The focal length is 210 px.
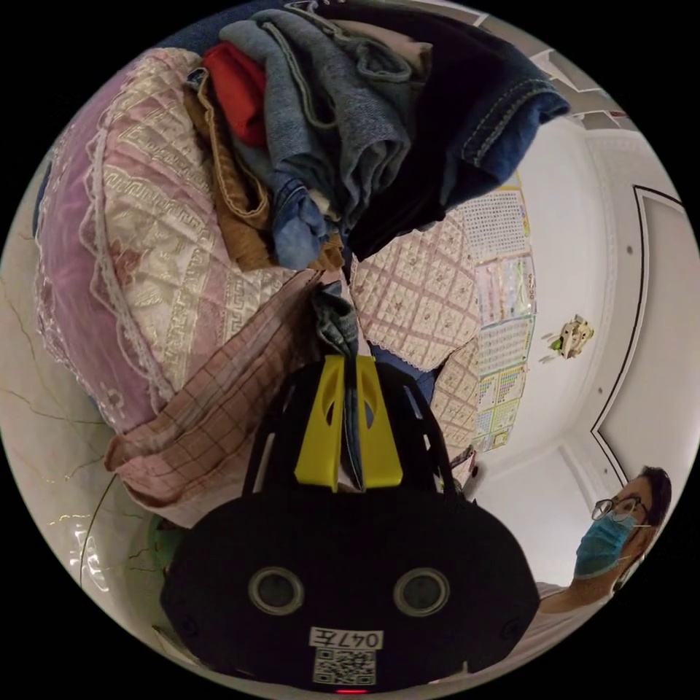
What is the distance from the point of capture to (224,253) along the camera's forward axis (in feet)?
0.716

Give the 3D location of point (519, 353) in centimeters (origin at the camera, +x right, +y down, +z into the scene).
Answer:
(215.0, -2.4, 210.3)

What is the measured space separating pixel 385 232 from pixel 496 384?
9.287 ft

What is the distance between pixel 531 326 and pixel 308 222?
2773 millimetres

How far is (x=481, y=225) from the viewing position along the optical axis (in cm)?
139.5

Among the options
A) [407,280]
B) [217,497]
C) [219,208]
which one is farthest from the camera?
[407,280]

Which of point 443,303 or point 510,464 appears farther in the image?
point 510,464

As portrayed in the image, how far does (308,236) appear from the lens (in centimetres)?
29.4

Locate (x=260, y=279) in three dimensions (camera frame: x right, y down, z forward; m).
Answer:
(-0.143, -0.119, 0.291)

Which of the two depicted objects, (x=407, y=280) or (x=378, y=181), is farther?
(x=407, y=280)

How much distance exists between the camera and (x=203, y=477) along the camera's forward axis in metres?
0.163

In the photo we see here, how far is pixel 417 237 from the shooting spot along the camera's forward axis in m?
0.972

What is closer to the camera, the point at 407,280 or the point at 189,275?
the point at 189,275

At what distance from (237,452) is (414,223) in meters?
0.465

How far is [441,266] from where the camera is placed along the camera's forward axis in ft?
3.575

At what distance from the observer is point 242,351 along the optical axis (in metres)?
0.225

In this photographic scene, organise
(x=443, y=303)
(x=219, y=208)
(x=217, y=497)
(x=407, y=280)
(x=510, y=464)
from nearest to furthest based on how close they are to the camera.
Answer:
(x=217, y=497) → (x=219, y=208) → (x=407, y=280) → (x=443, y=303) → (x=510, y=464)

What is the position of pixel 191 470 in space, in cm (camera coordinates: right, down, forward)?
(-17.0, 12.2, 15.6)

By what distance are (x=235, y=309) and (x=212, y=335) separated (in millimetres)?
51

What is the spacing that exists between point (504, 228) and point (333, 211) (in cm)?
192.7

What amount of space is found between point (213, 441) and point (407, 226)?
45.9cm

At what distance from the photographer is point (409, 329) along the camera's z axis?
1169 millimetres

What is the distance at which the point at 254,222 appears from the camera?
20.6 centimetres
